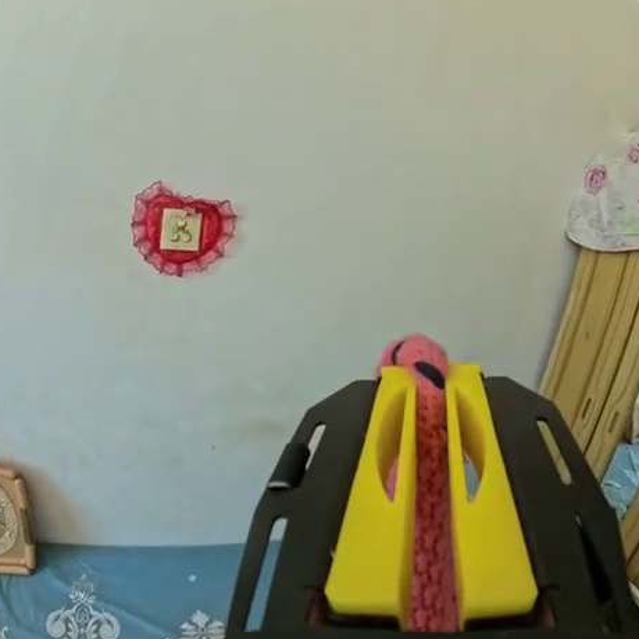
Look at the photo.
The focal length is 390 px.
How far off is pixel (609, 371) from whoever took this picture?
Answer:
108.4 centimeters.
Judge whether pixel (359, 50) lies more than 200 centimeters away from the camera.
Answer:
No.
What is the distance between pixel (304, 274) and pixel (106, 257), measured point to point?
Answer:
53.5 centimeters.
